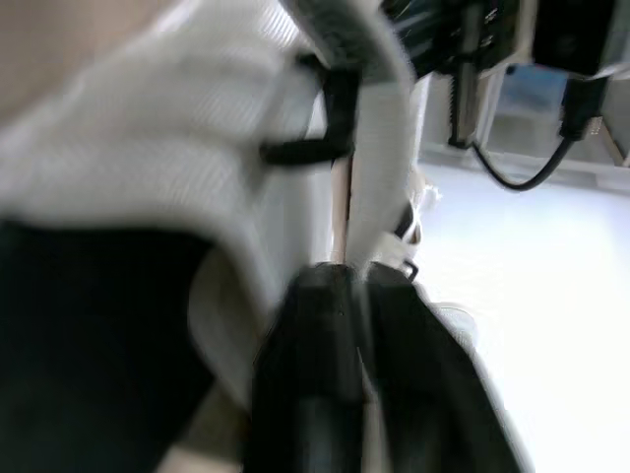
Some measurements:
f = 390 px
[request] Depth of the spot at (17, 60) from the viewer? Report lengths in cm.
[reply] Roughly 7.7 centimetres from the viewpoint.
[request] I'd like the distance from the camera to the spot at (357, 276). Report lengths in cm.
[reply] Close to 8.1 centimetres.
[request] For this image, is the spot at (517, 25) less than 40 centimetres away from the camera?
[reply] yes
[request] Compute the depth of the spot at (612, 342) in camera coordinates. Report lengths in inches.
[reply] 31.3 inches, roughly.
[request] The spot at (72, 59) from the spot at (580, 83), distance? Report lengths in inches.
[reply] Best guess: 7.6 inches.
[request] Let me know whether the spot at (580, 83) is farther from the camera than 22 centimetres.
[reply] no
